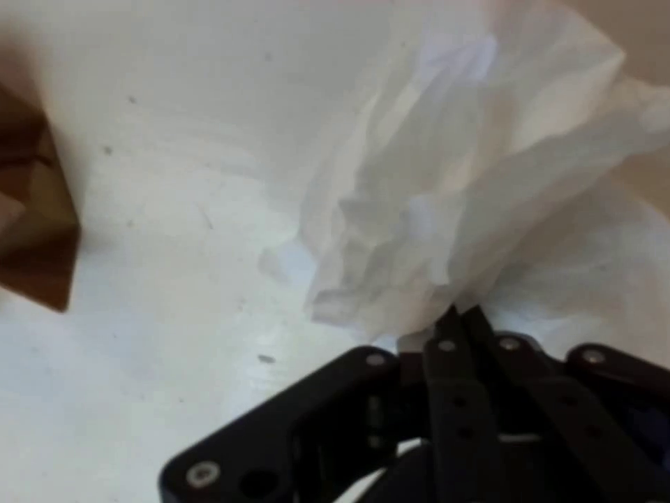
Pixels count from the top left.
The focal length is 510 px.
The camera is separated from the surface at (109, 105) by 0.14 m.
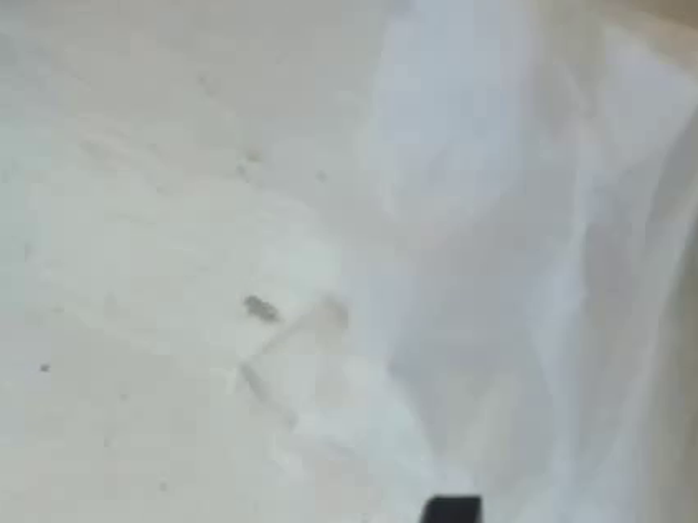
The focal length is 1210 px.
The camera is separated from the surface at (373, 246) by 0.20 m.
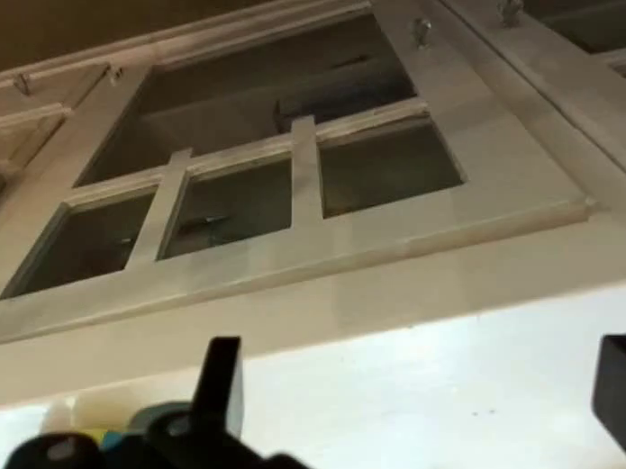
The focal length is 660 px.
The camera is separated from the surface at (530, 183) by 0.46 m.
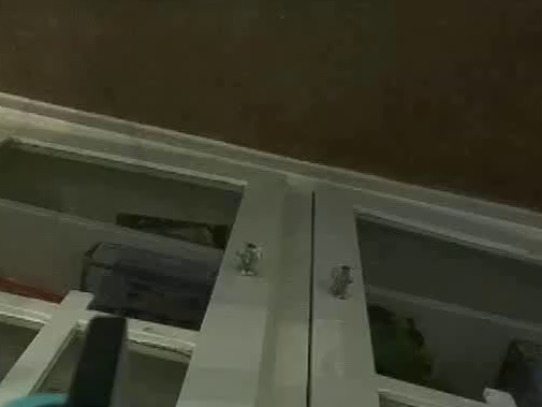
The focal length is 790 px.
The camera is separated from the surface at (37, 295) by 0.81 m.
